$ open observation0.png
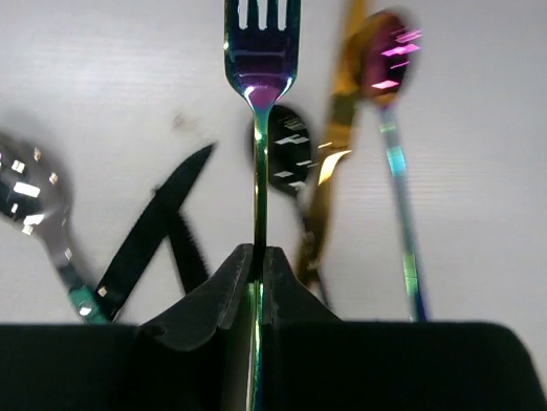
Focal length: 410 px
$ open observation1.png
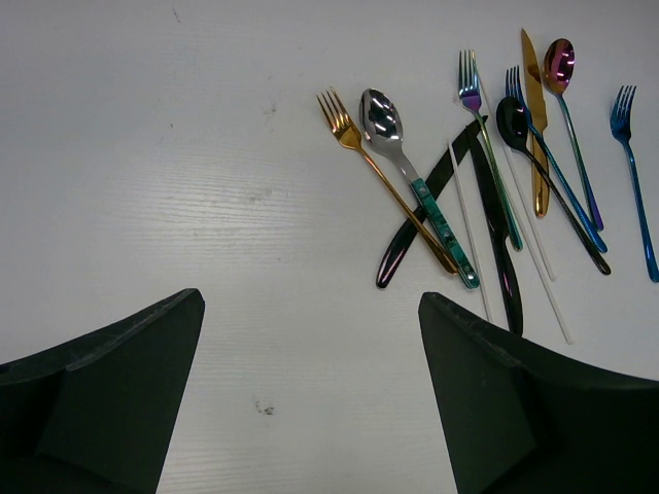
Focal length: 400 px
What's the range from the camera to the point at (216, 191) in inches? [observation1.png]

Close to 14.2 in.

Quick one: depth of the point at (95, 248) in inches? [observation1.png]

I'd estimate 13.2 in.

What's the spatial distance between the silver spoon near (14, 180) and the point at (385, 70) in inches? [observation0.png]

I'd say 8.2 in.

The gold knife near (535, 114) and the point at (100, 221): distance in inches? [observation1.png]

It comes to 17.4 in.

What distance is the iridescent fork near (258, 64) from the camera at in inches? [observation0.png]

5.2 in or so.

